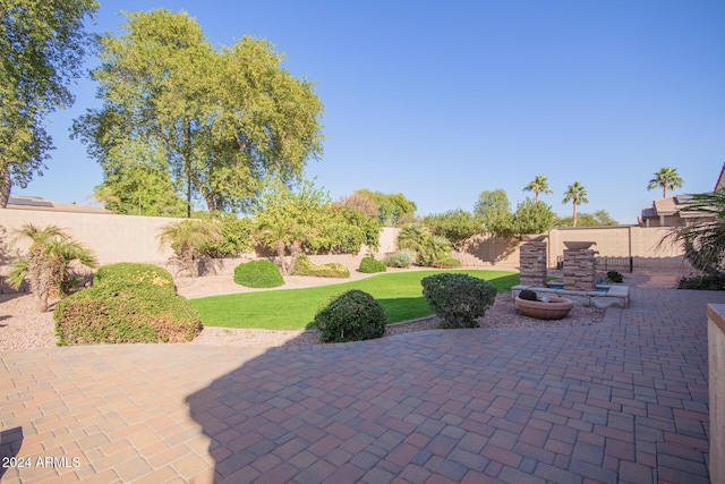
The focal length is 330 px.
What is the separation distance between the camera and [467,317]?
5.66 metres

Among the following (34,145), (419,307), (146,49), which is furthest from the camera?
(146,49)

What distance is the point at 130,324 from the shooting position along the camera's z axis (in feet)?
17.1

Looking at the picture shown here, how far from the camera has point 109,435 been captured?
261cm

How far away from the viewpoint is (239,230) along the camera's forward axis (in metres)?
15.6

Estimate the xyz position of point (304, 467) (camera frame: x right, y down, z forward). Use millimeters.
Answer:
(-389, 1503, 2191)

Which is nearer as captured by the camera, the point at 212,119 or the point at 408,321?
the point at 408,321

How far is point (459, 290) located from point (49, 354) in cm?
613

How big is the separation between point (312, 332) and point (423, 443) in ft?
12.3

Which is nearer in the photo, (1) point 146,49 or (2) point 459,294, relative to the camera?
(2) point 459,294

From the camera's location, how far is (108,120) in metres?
17.8

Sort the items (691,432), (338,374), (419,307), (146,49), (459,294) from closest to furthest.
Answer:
1. (691,432)
2. (338,374)
3. (459,294)
4. (419,307)
5. (146,49)

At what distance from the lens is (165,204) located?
20.2m

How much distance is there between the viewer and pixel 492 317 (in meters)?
6.68

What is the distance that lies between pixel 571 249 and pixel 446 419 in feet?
22.6

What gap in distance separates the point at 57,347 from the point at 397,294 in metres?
8.16

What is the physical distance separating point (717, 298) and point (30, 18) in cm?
2202

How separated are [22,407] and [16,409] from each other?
4 cm

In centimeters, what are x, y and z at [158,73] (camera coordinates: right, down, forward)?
(-1043, -861, 1677)

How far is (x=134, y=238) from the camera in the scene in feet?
43.1

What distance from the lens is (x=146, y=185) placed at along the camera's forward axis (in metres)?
18.1

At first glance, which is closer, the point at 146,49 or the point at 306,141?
the point at 146,49

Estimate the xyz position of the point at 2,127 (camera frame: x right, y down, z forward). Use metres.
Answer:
(-11.55, -3.67, 10.55)
